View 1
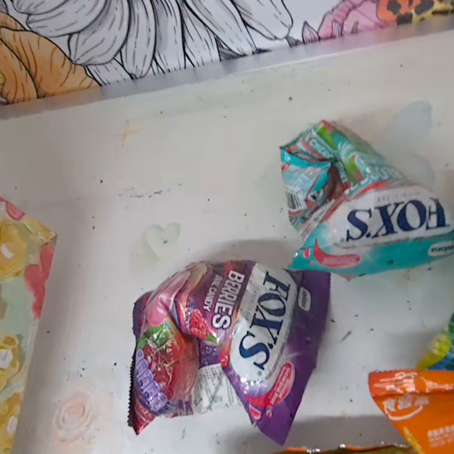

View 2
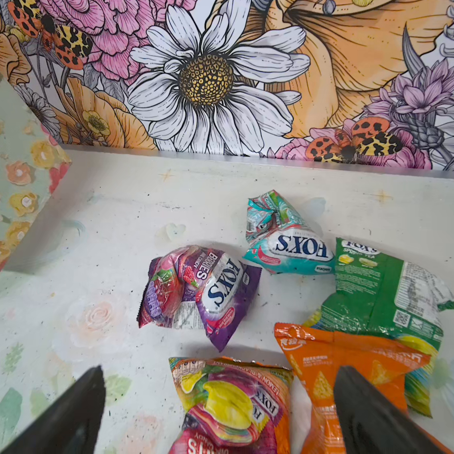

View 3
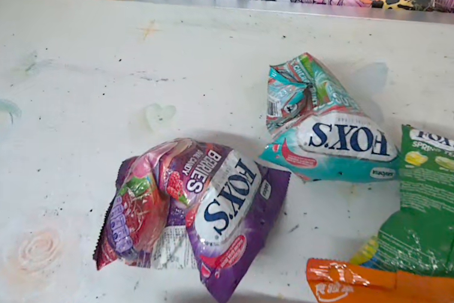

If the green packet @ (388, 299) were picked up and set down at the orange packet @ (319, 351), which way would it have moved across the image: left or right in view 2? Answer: left
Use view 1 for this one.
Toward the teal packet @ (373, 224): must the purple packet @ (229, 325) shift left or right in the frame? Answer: right
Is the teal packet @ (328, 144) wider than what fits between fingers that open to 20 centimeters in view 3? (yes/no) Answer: no
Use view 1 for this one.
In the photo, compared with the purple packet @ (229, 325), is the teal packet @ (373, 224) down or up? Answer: up
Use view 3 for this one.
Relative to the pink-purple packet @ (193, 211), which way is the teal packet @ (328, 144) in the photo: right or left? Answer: right
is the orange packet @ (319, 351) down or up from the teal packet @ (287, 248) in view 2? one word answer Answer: down
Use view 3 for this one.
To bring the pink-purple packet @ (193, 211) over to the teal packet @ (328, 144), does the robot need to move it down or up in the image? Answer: up
